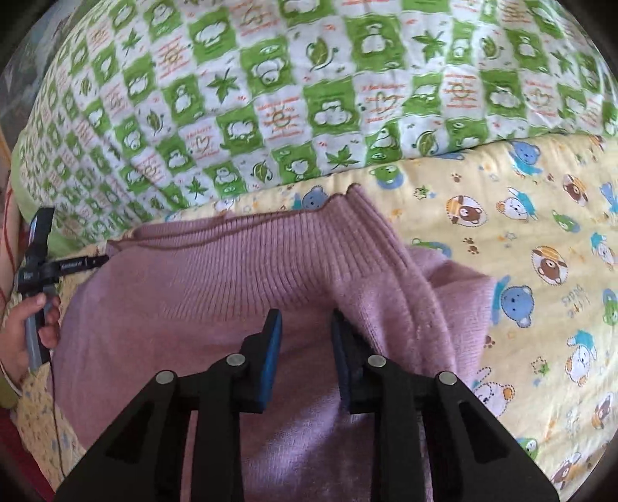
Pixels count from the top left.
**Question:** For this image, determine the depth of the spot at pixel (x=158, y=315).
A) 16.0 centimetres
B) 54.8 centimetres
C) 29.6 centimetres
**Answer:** A

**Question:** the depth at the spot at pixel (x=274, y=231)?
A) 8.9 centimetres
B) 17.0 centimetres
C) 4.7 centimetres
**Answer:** B

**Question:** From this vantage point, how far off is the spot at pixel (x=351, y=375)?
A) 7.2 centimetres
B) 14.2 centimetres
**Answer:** A

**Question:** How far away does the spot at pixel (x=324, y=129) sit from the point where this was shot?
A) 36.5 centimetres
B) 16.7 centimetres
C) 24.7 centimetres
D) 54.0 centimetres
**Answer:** B

